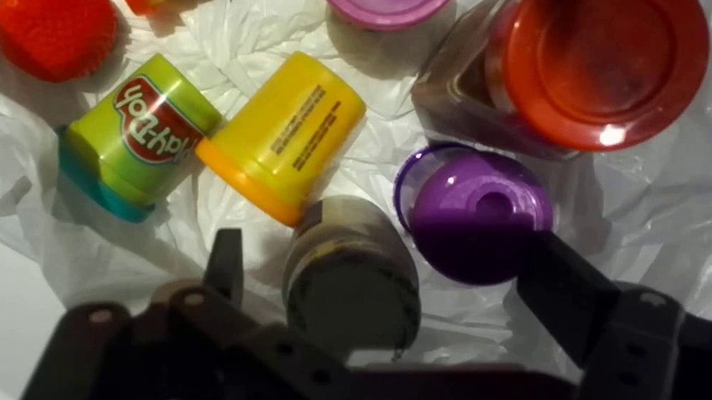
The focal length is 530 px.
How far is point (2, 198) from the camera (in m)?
0.17
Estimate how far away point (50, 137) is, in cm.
16.4
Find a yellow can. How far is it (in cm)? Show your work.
Position in the image: (270, 153)
Endpoints: (241, 193), (334, 74)
Apparent size = √((334 - 241)² + (193 - 74)²) = 151 px
Real size ≈ 5.6 cm
Distance from the camera = focal length × real size / apparent size = 530 × 5.6 / 151 = 19.7 cm
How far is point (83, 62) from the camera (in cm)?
20.9
